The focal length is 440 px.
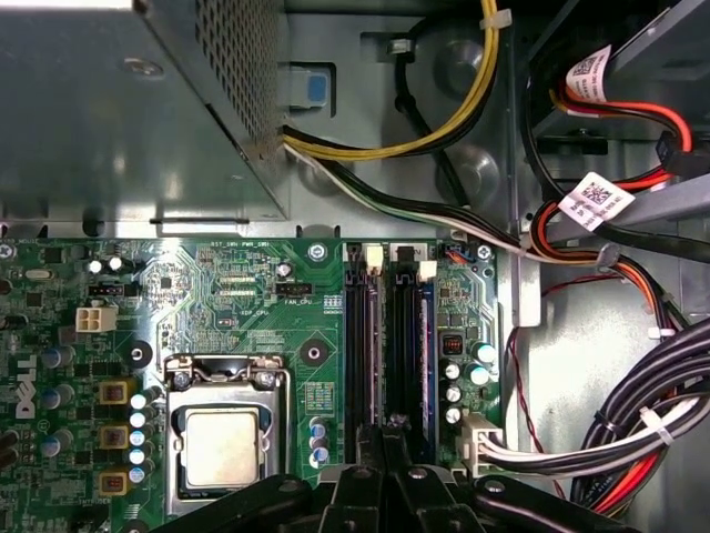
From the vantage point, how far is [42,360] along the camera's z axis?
0.590 ft

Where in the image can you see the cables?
(620, 432)

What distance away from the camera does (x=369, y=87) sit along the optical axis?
206 millimetres

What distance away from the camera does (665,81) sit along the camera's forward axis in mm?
146

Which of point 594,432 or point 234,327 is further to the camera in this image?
point 234,327

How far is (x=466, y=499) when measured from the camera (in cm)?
10.4

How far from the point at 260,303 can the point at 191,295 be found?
0.030m

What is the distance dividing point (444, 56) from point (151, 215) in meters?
0.153

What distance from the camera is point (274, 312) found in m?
0.189

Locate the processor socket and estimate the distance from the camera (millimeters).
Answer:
(223, 443), 180 millimeters

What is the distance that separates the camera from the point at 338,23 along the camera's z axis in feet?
0.680

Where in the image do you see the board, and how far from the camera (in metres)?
[223, 289], 0.189 metres

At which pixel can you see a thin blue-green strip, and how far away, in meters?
(425, 333), 0.174 meters

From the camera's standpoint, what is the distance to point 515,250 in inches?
7.15

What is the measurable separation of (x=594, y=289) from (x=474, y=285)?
0.065 meters

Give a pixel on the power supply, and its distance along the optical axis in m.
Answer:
[111,111], 0.078 m

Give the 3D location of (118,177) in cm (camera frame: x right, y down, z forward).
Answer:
(-6.7, -2.7, 12.3)

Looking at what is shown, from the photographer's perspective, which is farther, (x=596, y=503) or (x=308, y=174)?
(x=308, y=174)

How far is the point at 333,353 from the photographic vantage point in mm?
189

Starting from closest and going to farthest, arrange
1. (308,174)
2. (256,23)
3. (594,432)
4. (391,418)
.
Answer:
(256,23)
(594,432)
(391,418)
(308,174)

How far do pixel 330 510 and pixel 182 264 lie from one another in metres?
0.131

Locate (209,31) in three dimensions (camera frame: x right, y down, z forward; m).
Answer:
(-0.025, -0.042, 0.076)
